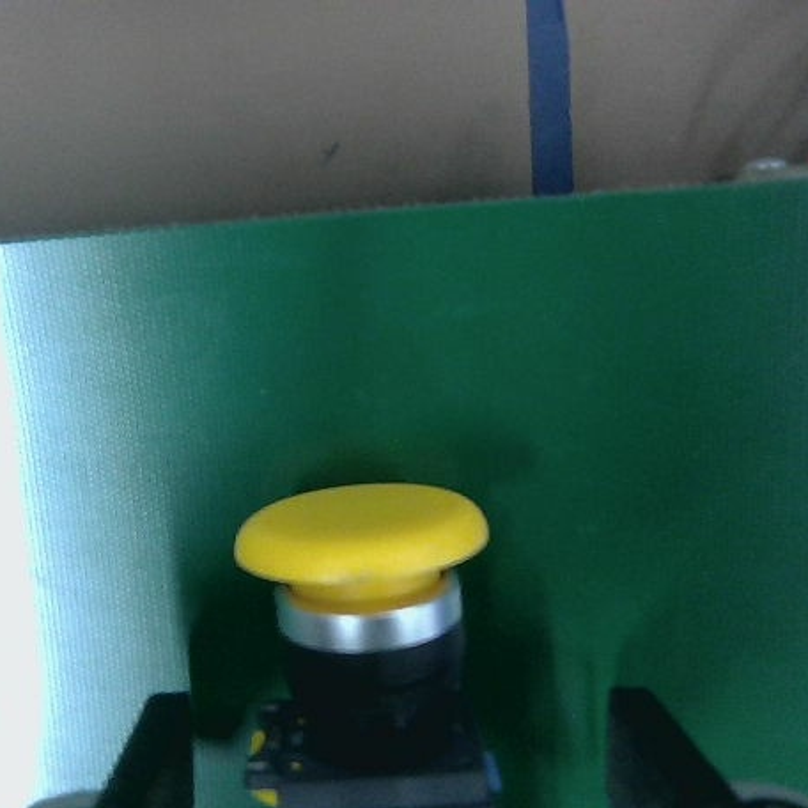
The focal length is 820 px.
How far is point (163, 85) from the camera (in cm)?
21.0
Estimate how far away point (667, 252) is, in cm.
14.2
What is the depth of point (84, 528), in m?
0.151
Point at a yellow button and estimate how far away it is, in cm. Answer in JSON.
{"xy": [360, 548], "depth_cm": 12.6}
